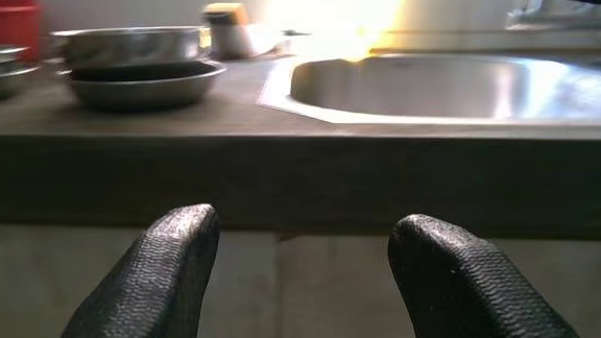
the steel bowl @ <122, 47> span across: 31 millimetres
length of the steel bowl @ <122, 47>: 132 millimetres
